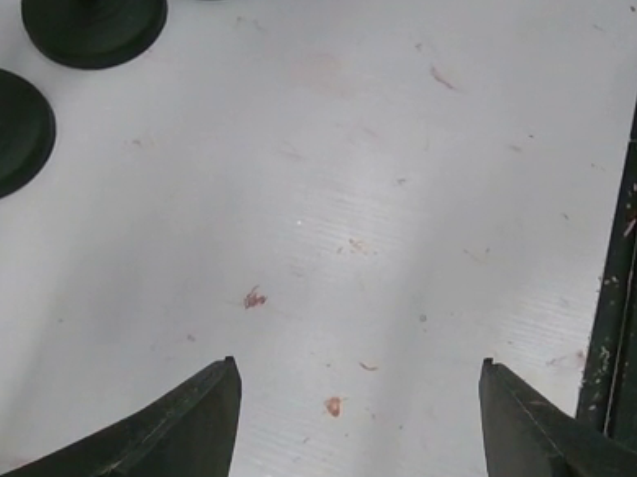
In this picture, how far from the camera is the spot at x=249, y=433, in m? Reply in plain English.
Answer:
From the viewpoint of this photo, the spot at x=249, y=433 is 0.414 metres away.
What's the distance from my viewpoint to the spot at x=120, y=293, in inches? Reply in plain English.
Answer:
The estimated depth of the spot at x=120, y=293 from the camera is 18.0 inches.
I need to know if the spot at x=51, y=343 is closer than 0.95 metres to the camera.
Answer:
Yes.
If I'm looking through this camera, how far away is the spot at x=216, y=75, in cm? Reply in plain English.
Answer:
Relative to the camera, the spot at x=216, y=75 sits at a depth of 52.7 centimetres.
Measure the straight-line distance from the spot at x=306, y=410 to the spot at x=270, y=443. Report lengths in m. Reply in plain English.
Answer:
distance from the spot at x=306, y=410 to the spot at x=270, y=443 is roughly 0.031 metres
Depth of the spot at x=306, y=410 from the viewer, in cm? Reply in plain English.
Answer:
The camera is separated from the spot at x=306, y=410 by 41.8 centimetres.
